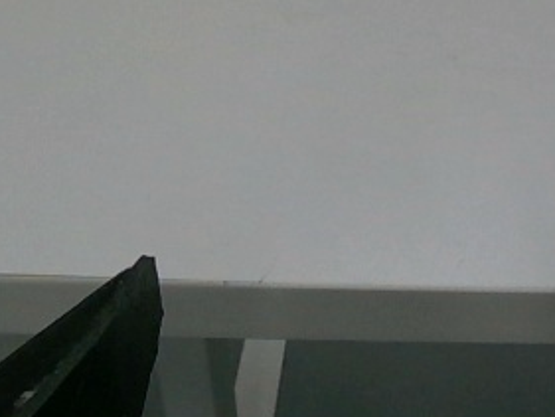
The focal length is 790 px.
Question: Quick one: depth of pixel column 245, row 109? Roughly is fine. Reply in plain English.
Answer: Its depth is about 36 cm.

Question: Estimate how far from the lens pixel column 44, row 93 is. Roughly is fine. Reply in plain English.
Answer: About 38 cm.

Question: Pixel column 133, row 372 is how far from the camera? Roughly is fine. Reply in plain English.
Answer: Around 10 cm.

